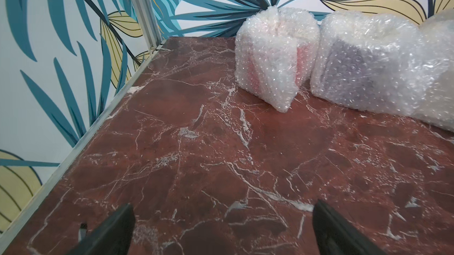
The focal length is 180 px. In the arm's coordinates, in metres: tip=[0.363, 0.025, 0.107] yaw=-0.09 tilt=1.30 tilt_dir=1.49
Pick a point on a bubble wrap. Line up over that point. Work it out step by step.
Bubble wrap: at (286, 69)
Spot straight below the gripper: (224, 252)
Gap right in the picture: about 0.071 m
Gap up in the picture: about 0.136 m
Picture right, in the arm's axes = (cos(yaw), sin(yaw)) = (cos(-0.09), sin(-0.09)) = (0.996, -0.090)
Picture up, in the arm's axes = (-sin(yaw), cos(yaw)) = (0.090, 0.996)
Move = gap right * picture right + gap up * picture up = 0.071 * (0.996, -0.090) + 0.136 * (0.090, 0.996) = (0.083, 0.129) m
Target = tip + move = (0.363, 0.025) + (0.083, 0.129) = (0.446, 0.154) m
Length of the move = sqrt(0.083^2 + 0.129^2) = 0.153 m
Lined up before the move (within 0.02 m)? 0.153 >= 0.02, so no
